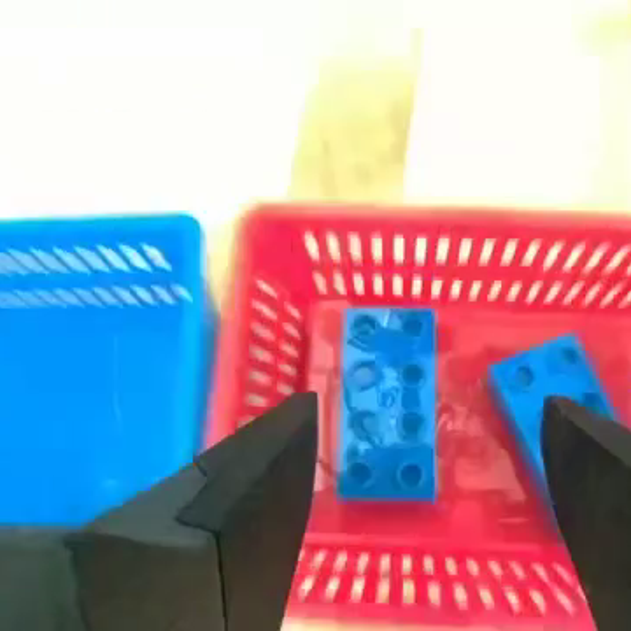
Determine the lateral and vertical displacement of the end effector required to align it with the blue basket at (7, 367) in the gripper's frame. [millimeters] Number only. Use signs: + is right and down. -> (-155, 36)
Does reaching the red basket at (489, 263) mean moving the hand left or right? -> right
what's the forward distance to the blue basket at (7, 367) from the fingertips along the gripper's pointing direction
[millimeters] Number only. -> 102
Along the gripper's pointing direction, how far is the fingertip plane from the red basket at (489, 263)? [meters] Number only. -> 0.084
